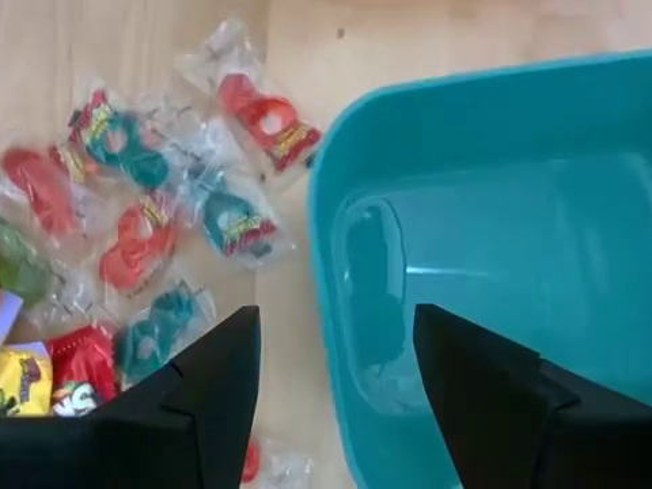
### Report the depth value at the teal bin at (537, 258). A rough figure will do.
Looks like 231 millimetres.

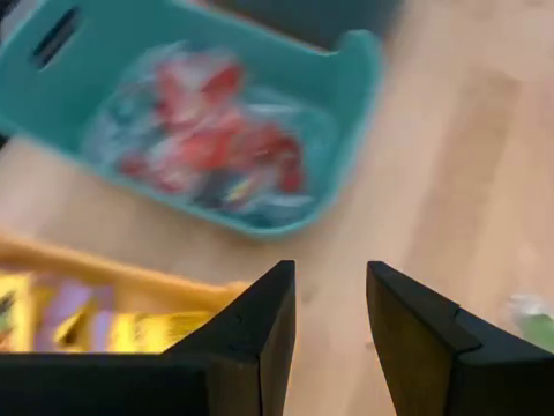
### Report the depth value at the yellow bin at (1, 250). A rough figure will do.
Looks like 218 millimetres.

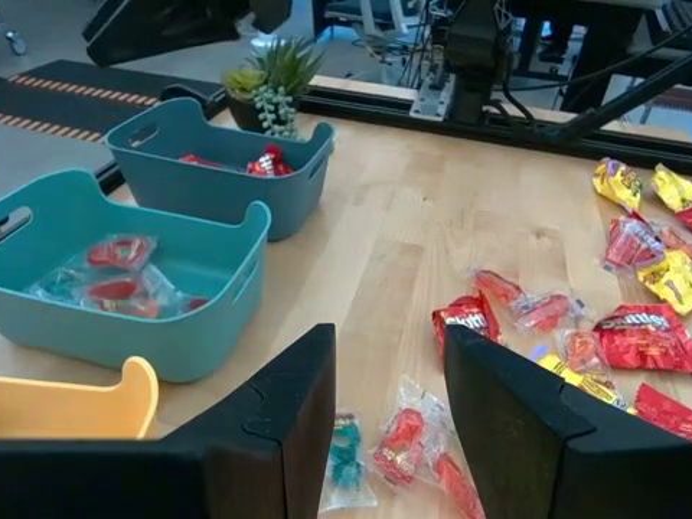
### Report the depth value at the point at (597, 232). A rough figure will do.
Looks like 502 millimetres.

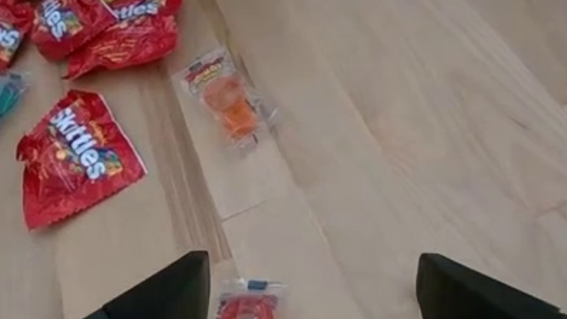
### Report the depth value at the point at (510, 221). A rough figure will do.
Looks like 217 millimetres.

